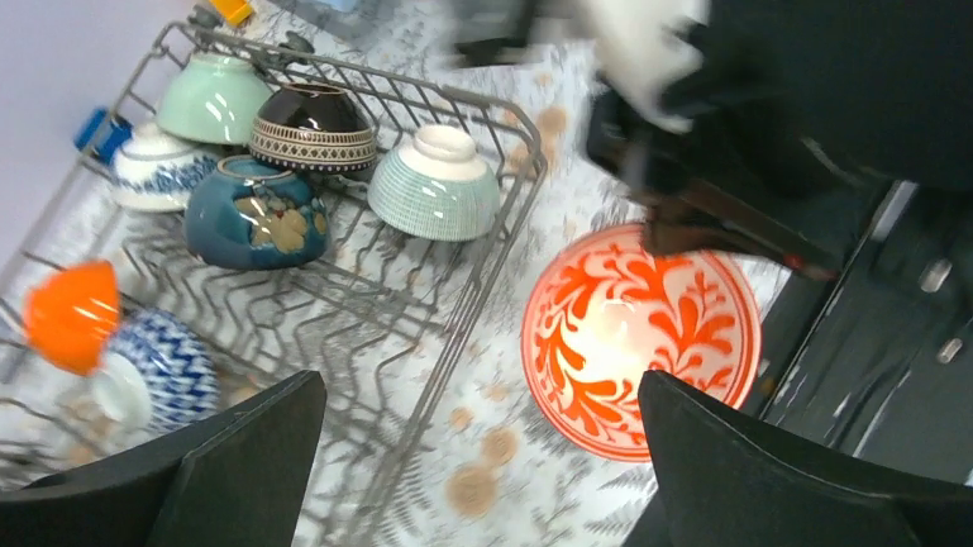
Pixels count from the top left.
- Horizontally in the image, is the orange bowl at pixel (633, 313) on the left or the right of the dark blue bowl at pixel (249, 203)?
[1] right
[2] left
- 1
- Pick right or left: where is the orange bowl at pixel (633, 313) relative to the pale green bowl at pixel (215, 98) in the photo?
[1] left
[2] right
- 2
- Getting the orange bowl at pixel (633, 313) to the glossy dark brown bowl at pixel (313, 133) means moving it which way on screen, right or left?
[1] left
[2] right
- 1
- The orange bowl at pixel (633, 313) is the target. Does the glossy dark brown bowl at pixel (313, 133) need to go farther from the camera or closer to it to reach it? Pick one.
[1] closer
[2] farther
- 1
